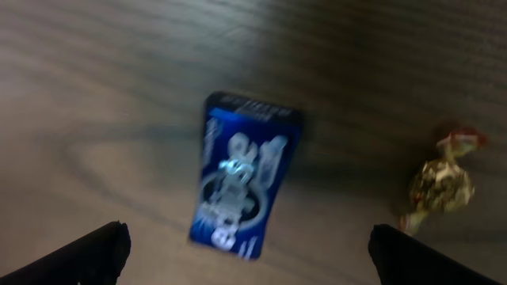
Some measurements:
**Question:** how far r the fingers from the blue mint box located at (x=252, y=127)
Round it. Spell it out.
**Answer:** Four centimetres.

